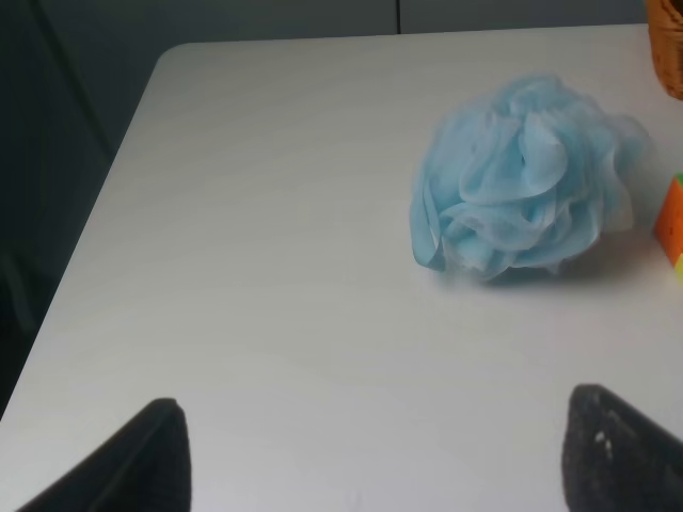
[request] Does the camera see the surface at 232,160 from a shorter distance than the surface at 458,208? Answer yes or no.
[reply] no
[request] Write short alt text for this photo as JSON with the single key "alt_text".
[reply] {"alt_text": "A light blue mesh bath pouf on a white table, with parts of a woven basket and a colourful cube at the right edge."}
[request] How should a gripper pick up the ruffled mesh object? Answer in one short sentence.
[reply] Close the gripper gently around its soft body, letting the mesh compress until it is held securely.
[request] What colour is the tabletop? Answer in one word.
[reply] White
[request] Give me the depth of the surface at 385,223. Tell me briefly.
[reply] Somewhere near 0.503 m.
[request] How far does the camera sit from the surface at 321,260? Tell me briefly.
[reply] I'd say 0.484 m.
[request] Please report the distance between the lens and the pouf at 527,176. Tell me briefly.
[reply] 0.389 m or so.
